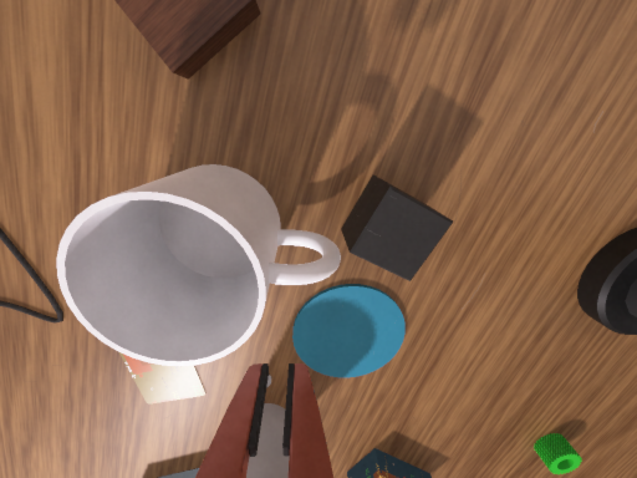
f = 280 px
- distance camera to the cube @ (393, 229): 15.6 centimetres
- the card @ (164, 380) → the coaster @ (348, 330) length: 16.5 centimetres
- the block @ (189, 28) z-depth: 13.6 centimetres
